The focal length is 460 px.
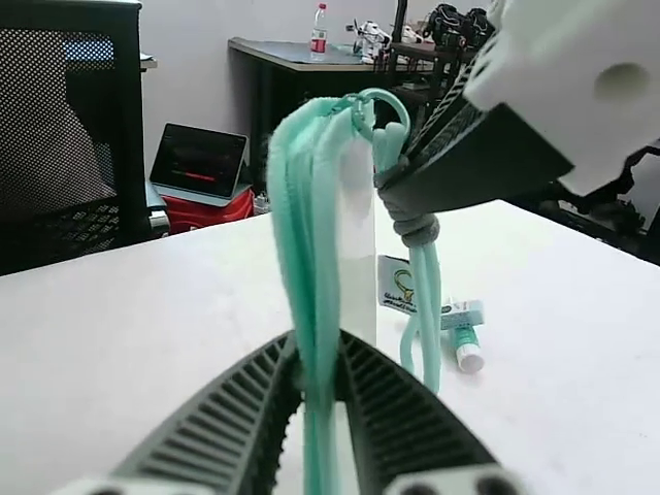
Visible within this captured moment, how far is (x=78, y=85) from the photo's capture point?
1.906 ft

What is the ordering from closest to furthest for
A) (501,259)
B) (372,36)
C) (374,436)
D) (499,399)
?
(374,436) → (499,399) → (501,259) → (372,36)

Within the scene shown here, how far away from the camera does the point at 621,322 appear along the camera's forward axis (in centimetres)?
44.5

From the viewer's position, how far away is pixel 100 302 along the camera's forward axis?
0.403 metres

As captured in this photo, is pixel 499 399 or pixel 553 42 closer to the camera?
pixel 553 42

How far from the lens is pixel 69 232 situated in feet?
2.239

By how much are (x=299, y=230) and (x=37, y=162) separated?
0.630m

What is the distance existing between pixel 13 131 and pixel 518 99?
63.5 cm

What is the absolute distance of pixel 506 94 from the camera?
120 millimetres

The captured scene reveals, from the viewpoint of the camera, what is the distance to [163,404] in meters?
0.311

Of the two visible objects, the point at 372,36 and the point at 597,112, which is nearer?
the point at 597,112

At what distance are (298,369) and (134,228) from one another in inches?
27.50

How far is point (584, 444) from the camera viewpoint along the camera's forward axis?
0.314m

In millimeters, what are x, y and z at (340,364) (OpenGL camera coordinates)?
(3, -30, -119)

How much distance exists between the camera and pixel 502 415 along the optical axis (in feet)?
1.080

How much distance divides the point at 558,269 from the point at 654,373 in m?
0.161

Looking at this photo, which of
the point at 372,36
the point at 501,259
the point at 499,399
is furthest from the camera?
the point at 372,36

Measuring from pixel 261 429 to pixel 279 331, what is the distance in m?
0.286

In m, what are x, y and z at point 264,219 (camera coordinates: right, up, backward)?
(-0.078, 0.031, -0.546)

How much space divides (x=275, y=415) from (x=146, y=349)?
28.9 centimetres

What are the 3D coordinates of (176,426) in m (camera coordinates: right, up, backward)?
(-0.029, -0.035, -0.089)

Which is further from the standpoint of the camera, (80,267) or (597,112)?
(80,267)

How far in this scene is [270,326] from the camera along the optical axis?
381 millimetres
